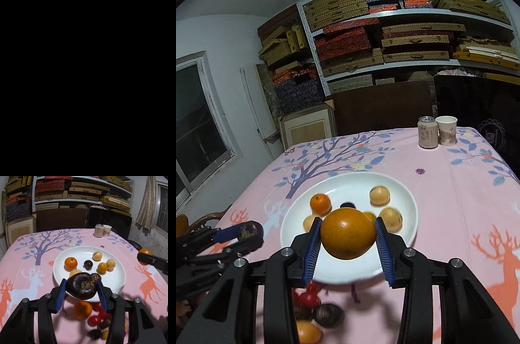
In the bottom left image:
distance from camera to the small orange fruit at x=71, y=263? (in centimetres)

26.2 centimetres.

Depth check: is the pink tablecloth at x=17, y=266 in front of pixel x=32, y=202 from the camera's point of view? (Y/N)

Y.

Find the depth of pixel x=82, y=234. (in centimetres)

It's 56.4 centimetres away.

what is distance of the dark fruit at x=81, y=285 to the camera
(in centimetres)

10.7 centimetres.

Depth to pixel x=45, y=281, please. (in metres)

It's 0.234 metres away.

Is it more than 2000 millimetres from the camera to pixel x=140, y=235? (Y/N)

N.

